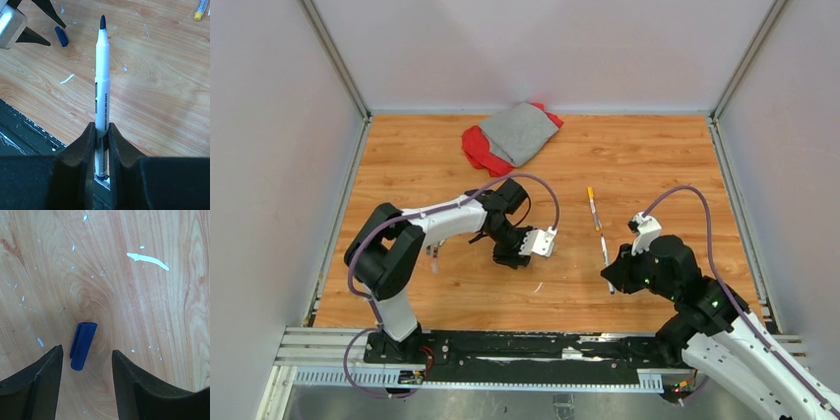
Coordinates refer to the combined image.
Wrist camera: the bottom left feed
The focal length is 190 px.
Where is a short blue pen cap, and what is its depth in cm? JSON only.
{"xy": [84, 346], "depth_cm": 15.1}
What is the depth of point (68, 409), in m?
0.179
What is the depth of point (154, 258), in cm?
14.0
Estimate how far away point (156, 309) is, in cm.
15.1
